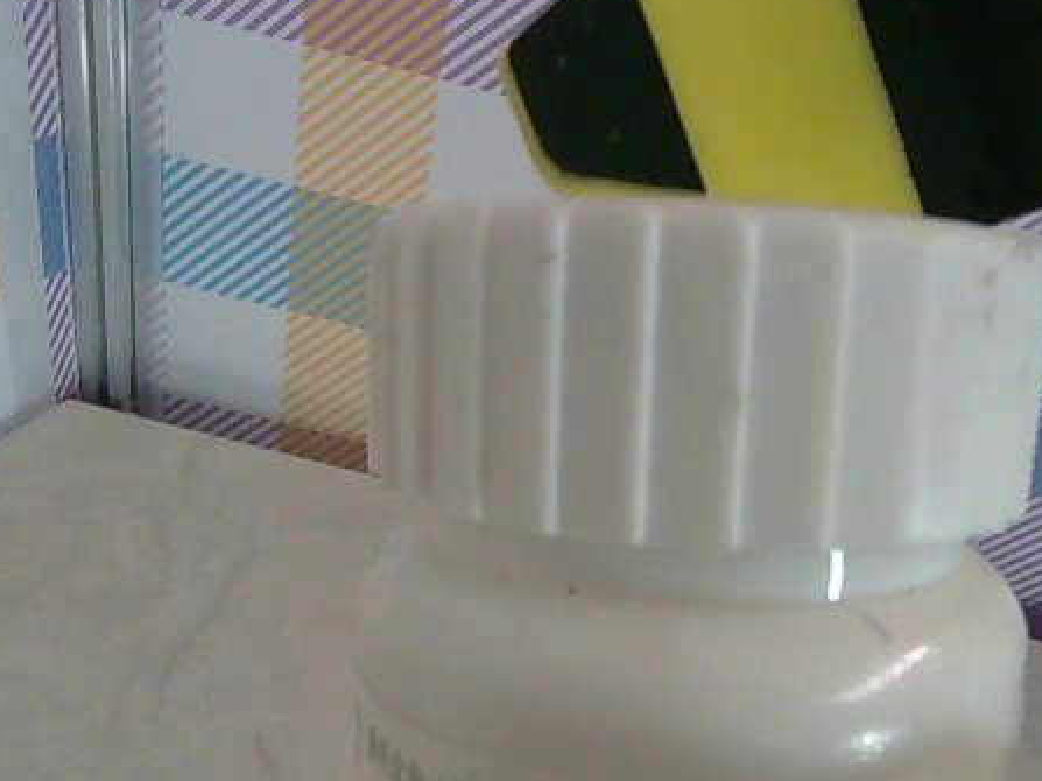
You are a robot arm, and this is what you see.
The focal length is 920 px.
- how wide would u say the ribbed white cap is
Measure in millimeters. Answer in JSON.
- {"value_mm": 19}
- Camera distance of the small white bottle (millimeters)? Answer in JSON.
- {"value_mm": 52}
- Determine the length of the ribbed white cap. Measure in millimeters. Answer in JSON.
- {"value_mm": 45}
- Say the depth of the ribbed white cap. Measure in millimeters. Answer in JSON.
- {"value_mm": 50}
